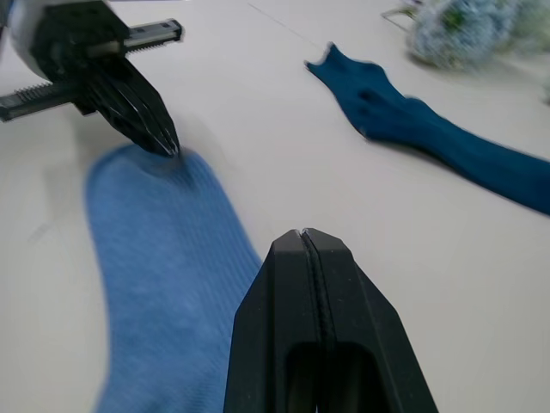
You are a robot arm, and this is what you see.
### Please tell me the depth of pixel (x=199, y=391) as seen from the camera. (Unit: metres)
0.132 metres

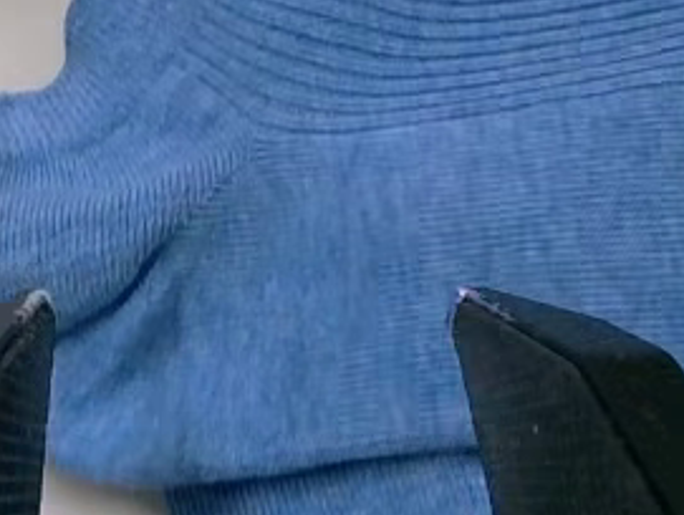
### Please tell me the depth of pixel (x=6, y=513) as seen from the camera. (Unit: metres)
0.071 metres

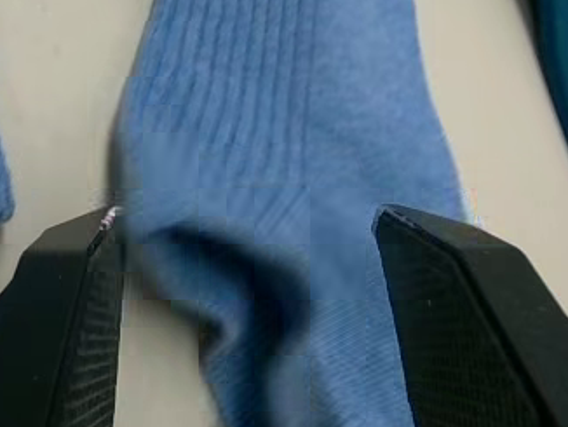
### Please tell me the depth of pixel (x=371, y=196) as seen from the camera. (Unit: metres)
0.149 metres

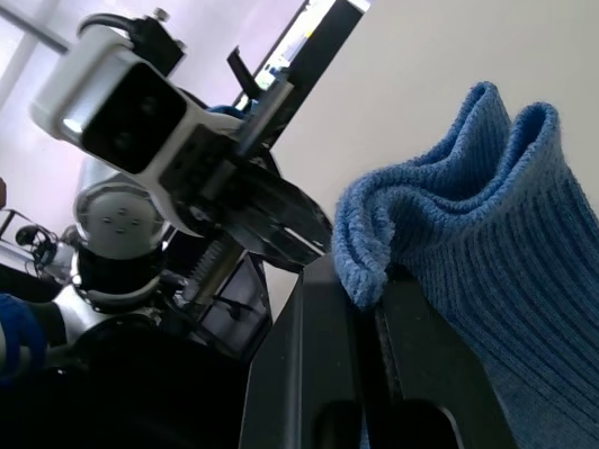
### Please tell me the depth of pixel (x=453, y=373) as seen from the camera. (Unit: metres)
0.061 metres

